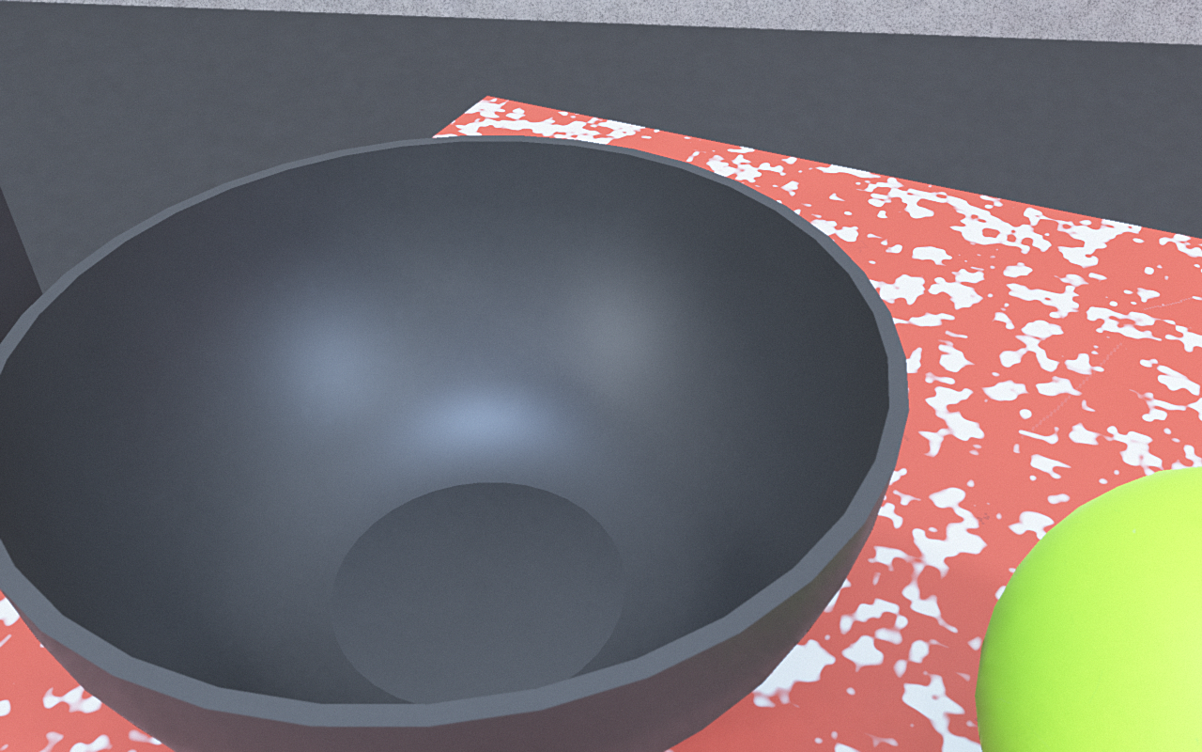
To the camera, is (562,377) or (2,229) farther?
(2,229)

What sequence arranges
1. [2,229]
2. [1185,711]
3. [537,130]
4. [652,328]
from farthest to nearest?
[2,229]
[537,130]
[652,328]
[1185,711]

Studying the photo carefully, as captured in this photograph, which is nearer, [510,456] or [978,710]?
[978,710]

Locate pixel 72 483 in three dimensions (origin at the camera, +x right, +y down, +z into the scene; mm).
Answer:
(-92, 19, 191)

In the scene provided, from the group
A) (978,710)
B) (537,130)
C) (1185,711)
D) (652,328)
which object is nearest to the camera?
(1185,711)

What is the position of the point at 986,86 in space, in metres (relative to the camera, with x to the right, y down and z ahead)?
(0.946, -0.708, 2.675)

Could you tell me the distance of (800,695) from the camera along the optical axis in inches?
8.09

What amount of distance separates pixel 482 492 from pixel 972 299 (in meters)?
0.154

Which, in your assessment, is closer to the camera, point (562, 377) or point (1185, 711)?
point (1185, 711)

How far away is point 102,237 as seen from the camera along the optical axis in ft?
7.082

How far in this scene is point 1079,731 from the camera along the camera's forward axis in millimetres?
140

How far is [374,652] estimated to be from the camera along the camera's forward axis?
0.686 ft

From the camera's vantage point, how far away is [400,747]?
0.128 m

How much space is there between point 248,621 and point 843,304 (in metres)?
0.127

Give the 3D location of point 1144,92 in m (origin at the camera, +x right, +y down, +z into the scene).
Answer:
(1.315, -0.685, 2.639)

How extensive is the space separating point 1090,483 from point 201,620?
0.632 feet

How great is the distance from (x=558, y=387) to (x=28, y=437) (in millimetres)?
112

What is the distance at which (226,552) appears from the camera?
8.52 inches

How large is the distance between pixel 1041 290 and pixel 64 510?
0.255 meters

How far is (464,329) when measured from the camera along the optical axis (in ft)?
0.837

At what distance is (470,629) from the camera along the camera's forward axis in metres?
0.213

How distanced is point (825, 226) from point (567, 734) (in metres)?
0.238

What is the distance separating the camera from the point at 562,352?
0.254 meters
